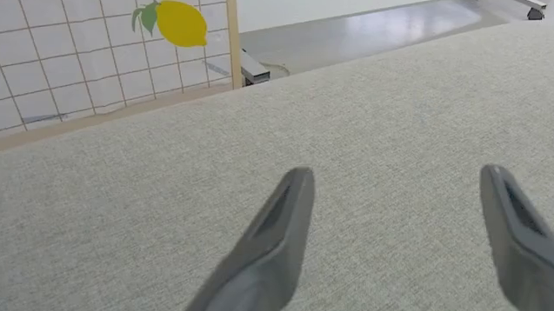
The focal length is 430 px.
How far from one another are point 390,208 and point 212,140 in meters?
0.121

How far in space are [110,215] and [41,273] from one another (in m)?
0.038

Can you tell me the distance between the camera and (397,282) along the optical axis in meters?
0.188

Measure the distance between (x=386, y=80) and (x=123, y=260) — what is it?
0.775ft

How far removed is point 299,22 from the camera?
1.116 meters

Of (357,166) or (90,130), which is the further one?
(90,130)

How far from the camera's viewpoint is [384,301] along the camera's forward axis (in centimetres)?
18.2

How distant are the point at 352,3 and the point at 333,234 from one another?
1.073m

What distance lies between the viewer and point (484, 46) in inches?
16.37

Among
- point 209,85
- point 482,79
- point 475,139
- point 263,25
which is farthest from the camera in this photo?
point 263,25

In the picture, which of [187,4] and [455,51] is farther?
[187,4]

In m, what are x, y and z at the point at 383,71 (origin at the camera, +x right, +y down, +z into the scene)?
(0.092, -0.074, 0.360)

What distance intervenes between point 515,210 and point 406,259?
0.408 feet

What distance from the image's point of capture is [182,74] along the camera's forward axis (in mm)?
848

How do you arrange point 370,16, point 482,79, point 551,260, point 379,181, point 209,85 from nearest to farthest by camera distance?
point 551,260, point 379,181, point 482,79, point 209,85, point 370,16

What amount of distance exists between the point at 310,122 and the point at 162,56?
581 millimetres

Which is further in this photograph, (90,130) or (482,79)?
(482,79)

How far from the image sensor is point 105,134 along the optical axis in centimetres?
30.2

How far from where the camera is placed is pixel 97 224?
0.740ft

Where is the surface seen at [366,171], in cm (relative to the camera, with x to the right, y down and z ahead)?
(5.3, 0.9, 24.9)

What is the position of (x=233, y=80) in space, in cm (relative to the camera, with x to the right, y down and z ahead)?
(-8.4, -15.5, 90.6)

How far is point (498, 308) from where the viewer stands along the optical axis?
175 millimetres

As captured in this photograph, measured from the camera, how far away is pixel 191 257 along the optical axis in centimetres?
20.6
